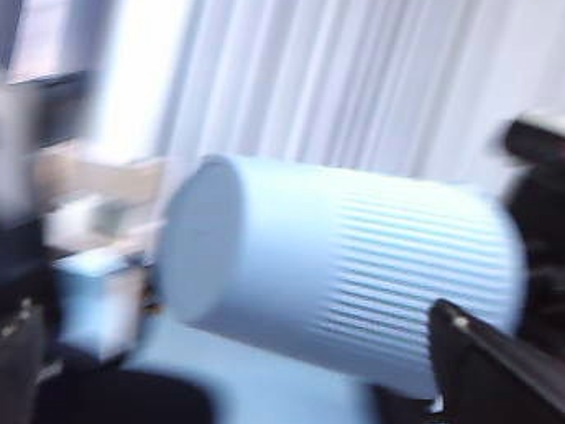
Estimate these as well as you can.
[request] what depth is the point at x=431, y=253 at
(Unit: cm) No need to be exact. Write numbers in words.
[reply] Twenty-eight centimetres
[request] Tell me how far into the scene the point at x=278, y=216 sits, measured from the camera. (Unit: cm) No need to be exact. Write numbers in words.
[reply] Twenty-seven centimetres
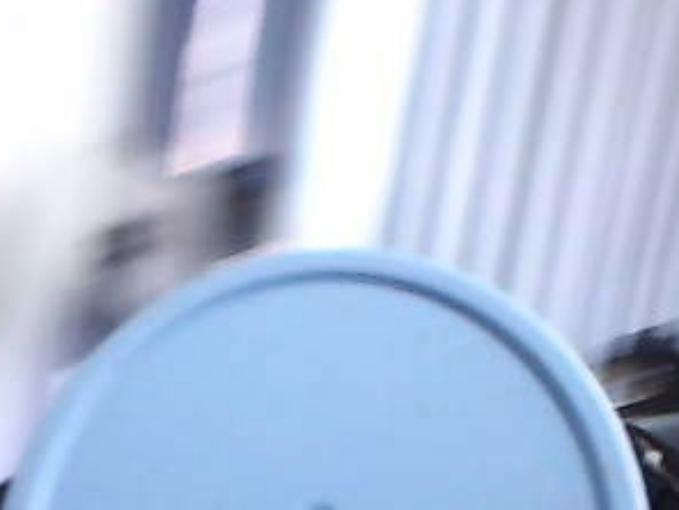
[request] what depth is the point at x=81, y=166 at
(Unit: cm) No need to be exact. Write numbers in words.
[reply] One hundred forty-one centimetres
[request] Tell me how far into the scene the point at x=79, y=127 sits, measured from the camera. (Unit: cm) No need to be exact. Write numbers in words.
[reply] One hundred thirty-eight centimetres
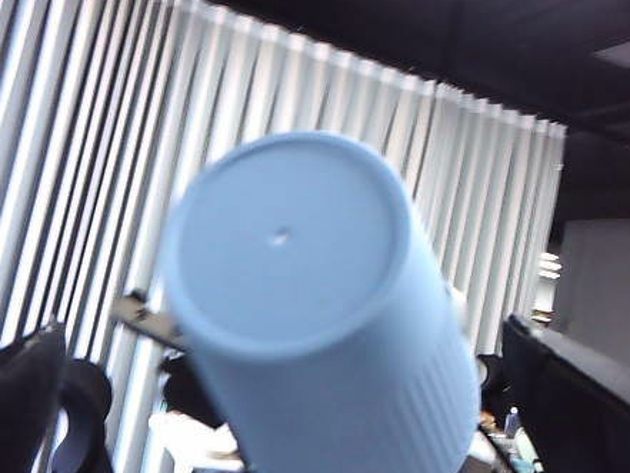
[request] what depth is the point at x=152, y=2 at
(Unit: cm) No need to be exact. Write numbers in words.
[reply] Two hundred seventy-four centimetres
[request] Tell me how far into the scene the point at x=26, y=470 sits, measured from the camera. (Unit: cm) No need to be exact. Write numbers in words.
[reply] Eleven centimetres
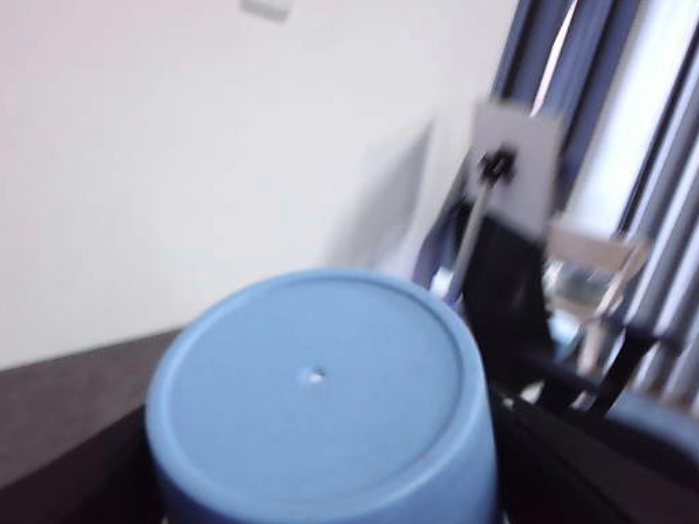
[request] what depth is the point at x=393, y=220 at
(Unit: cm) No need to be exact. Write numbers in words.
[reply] One hundred twenty-eight centimetres
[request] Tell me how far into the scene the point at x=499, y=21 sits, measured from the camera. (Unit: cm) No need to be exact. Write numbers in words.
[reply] One hundred thirty-four centimetres
